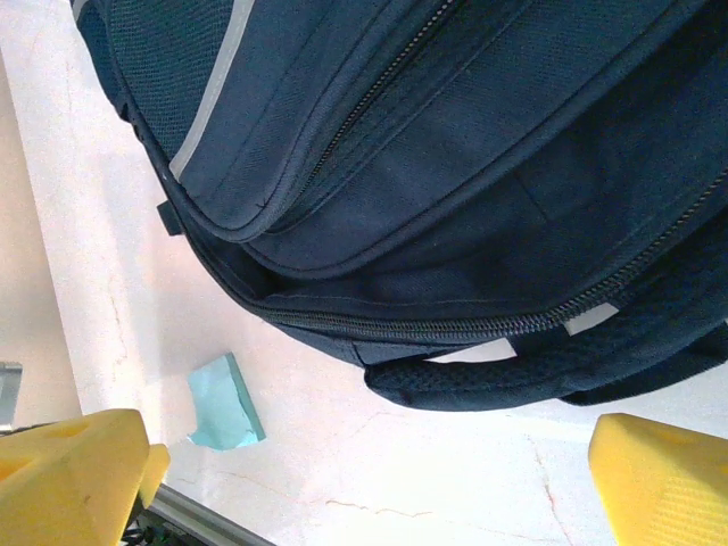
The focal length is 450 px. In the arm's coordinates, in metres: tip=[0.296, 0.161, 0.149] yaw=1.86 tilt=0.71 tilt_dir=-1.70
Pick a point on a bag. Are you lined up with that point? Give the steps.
Bag: pixel (413, 181)
Spot straight below the gripper: (483, 352)
Offset right in the image ≈ -0.025 m
Offset up in the image ≈ 0.052 m
Image right, in the arm's axes = (cos(yaw), sin(yaw)) = (cos(1.86), sin(1.86)) = (-0.285, 0.958)
Image up, in the arm's axes = (-sin(yaw), cos(yaw)) = (-0.958, -0.285)
Move = offset right × image right + offset up × image up = -0.025 × (-0.285, 0.958) + 0.052 × (-0.958, -0.285) = (-0.043, -0.039) m
Goal = tip + move = (0.296, 0.161) + (-0.043, -0.039) = (0.253, 0.122) m
Length of the move = √((-0.043)² + (-0.039)²) = 0.058 m
Lined up (within 0.02 m)? 0.058 ≥ 0.02, so no
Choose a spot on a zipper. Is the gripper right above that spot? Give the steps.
Zipper: pixel (312, 192)
Spot straight below the gripper: (483, 352)
Offset right in the image ≈ -0.067 m
Offset up in the image ≈ 0.048 m
Image right, in the arm's axes = (cos(yaw), sin(yaw)) = (cos(1.86), sin(1.86)) = (-0.285, 0.958)
Image up, in the arm's axes = (-sin(yaw), cos(yaw)) = (-0.958, -0.285)
Move = offset right × image right + offset up × image up = -0.067 × (-0.285, 0.958) + 0.048 × (-0.958, -0.285) = (-0.027, -0.078) m
Goal = tip + move = (0.296, 0.161) + (-0.027, -0.078) = (0.269, 0.083) m
Length of the move = √((-0.027)² + (-0.078)²) = 0.083 m
Lined up (within 0.02 m)? 0.083 ≥ 0.02, so no
